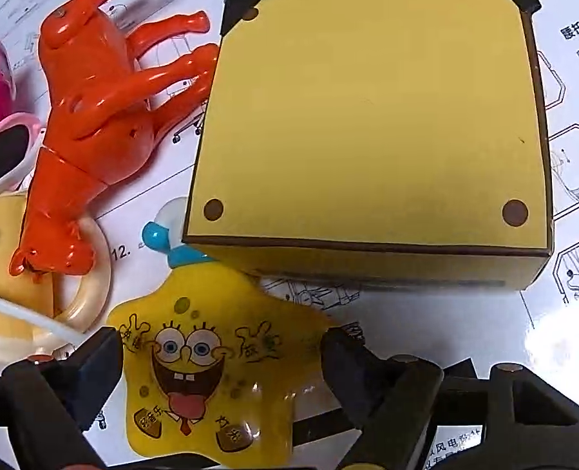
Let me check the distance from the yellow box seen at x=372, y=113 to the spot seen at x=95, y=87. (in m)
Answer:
0.116 m
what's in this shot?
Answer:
A close-up of a large box, a glossy toy figure, a flat item with a SpongeBob face and a few partly visible objects on a white surface with printed markings, with black gripper fingers along the bottom.
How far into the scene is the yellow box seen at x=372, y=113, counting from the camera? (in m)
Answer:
0.130 m
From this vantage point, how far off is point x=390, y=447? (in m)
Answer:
0.066 m
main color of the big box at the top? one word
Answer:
Yellow
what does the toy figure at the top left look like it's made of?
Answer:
It looks like shiny molded plastic or rubber.
